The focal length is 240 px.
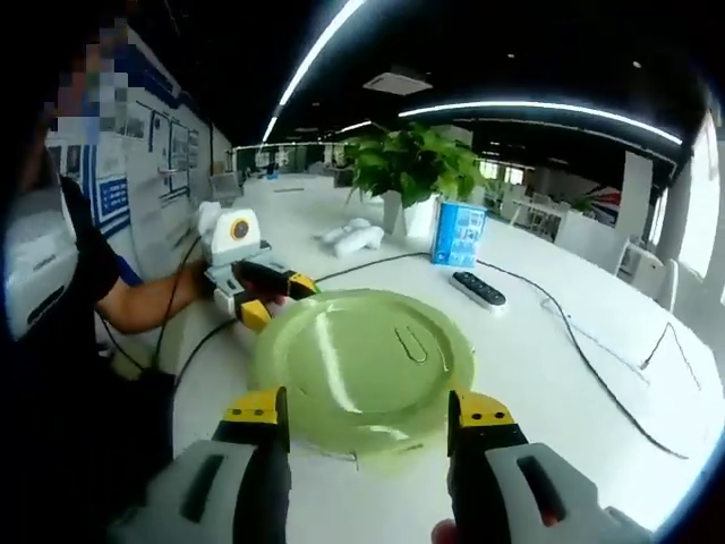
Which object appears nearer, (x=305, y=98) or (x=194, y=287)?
(x=194, y=287)

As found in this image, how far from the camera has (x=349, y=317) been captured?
0.681 ft

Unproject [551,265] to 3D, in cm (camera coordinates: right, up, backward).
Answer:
(52.8, 3.8, -57.6)

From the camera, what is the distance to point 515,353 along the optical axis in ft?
0.878

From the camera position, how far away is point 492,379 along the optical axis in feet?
0.758

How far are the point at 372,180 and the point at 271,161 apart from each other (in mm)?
5493

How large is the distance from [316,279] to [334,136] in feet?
19.046

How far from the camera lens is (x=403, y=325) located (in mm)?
200

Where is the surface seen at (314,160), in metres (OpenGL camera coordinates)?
(-1.430, 2.823, -5.114)

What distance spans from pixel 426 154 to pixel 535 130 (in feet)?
16.887

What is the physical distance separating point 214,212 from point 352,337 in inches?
8.66

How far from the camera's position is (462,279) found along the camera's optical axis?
420mm

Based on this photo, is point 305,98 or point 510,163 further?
point 510,163

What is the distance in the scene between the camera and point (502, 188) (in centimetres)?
420.5

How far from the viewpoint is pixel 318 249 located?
0.540 metres

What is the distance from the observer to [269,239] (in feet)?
1.955

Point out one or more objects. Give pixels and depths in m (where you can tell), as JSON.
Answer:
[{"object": "white tabletop", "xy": [589, 397]}, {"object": "round green container lid", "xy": [363, 356], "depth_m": 0.174}]
